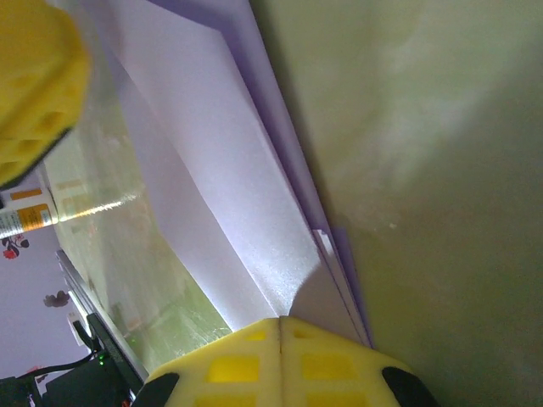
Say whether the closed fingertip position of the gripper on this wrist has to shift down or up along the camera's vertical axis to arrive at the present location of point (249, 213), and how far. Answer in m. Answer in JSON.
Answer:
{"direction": "up", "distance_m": 0.034}

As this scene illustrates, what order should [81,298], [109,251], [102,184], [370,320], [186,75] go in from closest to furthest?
1. [370,320]
2. [186,75]
3. [102,184]
4. [109,251]
5. [81,298]

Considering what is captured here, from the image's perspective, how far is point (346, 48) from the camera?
5.7 cm

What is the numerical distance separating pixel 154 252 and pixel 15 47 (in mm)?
108

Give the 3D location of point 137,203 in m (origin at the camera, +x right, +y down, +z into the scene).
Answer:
(-0.068, 0.000, 0.164)

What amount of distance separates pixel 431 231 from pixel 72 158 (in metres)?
0.271

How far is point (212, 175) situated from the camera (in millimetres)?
103

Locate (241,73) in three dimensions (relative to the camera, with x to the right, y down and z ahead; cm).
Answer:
(-0.8, -3.1, 7.8)

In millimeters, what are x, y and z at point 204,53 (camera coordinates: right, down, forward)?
(-19, -41, 90)

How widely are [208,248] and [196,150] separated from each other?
1.38 inches

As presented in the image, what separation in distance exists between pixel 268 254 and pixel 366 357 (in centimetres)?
3.6

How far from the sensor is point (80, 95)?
0.335 ft

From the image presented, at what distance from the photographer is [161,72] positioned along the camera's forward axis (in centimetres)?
11.2

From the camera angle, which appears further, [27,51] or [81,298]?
[81,298]

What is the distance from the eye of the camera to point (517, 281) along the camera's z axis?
0.047m

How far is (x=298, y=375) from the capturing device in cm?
6.2

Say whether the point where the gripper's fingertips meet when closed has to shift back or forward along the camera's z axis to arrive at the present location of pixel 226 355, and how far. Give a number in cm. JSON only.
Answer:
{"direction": "back", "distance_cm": 2.2}

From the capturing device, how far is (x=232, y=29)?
0.075m

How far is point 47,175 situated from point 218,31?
400 millimetres

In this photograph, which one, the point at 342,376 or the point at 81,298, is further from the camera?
the point at 81,298

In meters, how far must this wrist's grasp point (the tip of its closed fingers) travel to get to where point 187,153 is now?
0.065

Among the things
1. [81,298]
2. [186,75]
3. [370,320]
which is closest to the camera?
[370,320]

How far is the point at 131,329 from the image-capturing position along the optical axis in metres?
0.266

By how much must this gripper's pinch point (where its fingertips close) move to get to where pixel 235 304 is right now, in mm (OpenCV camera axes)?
(-15, -1, 22)

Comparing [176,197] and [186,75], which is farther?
[176,197]

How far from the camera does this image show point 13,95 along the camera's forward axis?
0.263 feet

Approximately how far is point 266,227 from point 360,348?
37 mm
